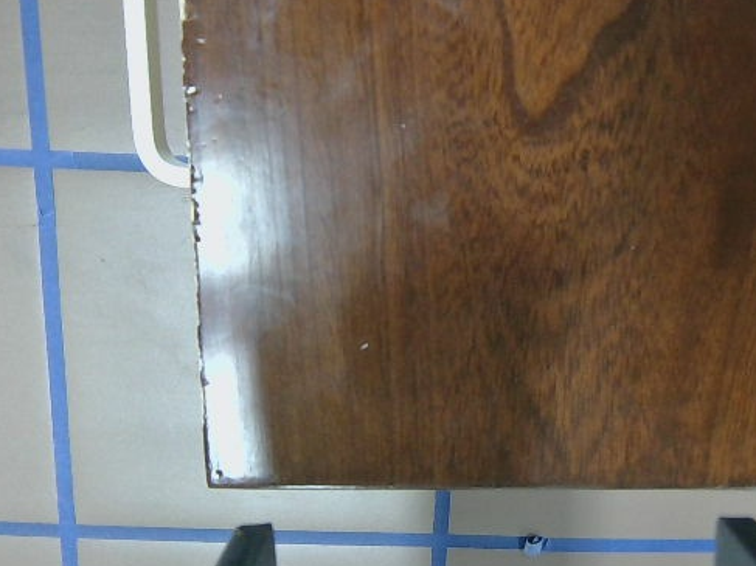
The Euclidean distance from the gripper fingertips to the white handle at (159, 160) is 0.18 m.
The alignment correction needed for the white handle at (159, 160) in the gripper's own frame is 0.11 m to the left and 0.09 m up.
